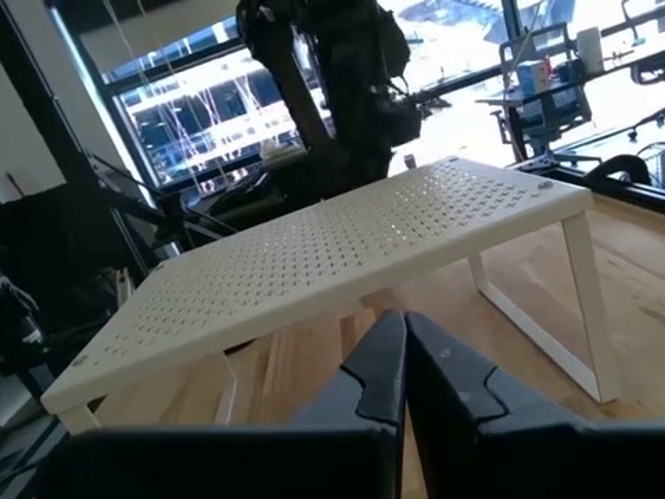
The distance from the camera to the point at (108, 106) is 3.46 meters.
The distance from the camera to the point at (647, 290) is 0.38 meters.
The distance from the camera to the point at (126, 97) is 3.48 meters.
The distance from the camera to the point at (534, 85) is 2.61 meters.
The distance from the camera to the point at (196, 146) is 3.59 meters.
The distance from the camera to the point at (543, 32) is 2.89 meters.
The camera sees the point at (356, 239) at a depth of 0.30 meters.
